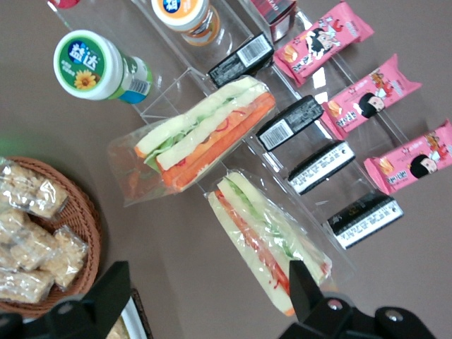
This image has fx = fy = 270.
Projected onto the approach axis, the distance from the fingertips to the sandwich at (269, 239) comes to 2.9 inches.
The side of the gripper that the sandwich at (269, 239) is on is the right.
